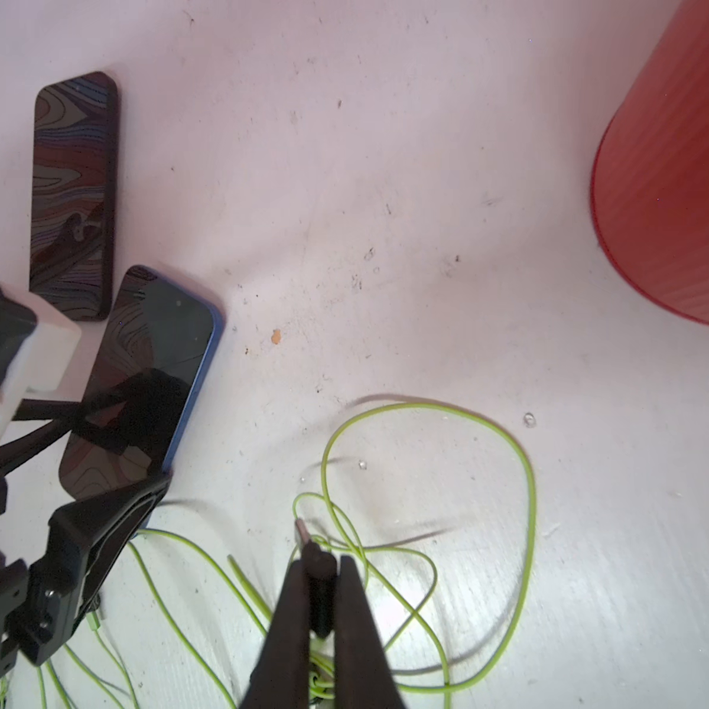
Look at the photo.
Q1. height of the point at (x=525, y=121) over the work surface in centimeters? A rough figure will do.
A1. 0 centimeters

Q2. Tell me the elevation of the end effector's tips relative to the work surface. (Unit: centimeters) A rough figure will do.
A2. 10 centimeters

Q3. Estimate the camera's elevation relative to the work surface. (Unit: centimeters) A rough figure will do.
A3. 19 centimeters

